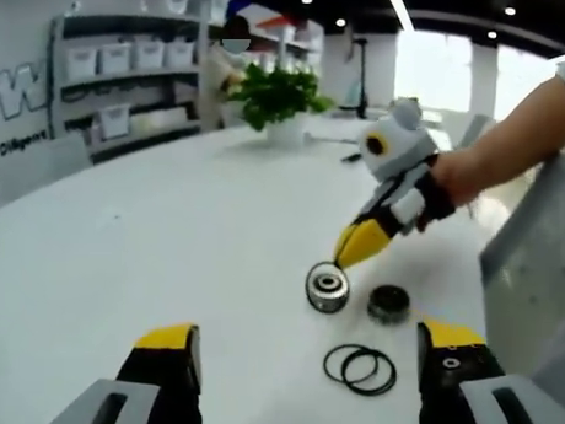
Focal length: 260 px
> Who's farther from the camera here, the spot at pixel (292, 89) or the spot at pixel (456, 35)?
the spot at pixel (456, 35)
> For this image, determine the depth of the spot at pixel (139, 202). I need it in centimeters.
50.0 cm
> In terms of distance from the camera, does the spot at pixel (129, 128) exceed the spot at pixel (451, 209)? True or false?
true
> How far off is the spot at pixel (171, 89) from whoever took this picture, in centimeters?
253.7 cm
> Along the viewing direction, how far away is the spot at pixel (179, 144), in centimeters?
106.4 cm
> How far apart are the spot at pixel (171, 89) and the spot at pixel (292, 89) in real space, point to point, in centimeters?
239.9 cm
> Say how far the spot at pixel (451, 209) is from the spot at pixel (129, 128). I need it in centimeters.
253.7 cm
